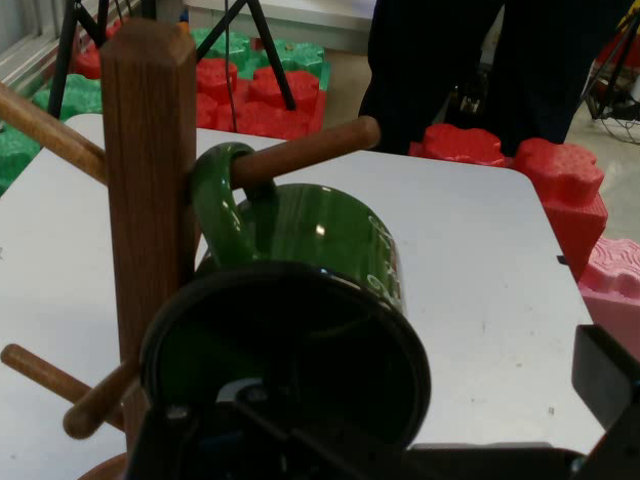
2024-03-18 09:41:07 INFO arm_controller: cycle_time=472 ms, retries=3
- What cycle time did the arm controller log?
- The arm controller logged a cycle time of 472 ms.
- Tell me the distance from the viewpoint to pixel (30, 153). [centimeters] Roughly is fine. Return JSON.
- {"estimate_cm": 85}
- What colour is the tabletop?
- White.
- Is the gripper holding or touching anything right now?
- It's hard to tell, but the dark gripper is right at the open mouth of the green mug and may be touching it.
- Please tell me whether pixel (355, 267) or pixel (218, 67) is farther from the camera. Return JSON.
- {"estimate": "pixel (218, 67)"}
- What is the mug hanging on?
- The mug hangs by its handle from a wooden peg on the rack.
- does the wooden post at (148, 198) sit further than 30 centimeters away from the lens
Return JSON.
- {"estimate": false}
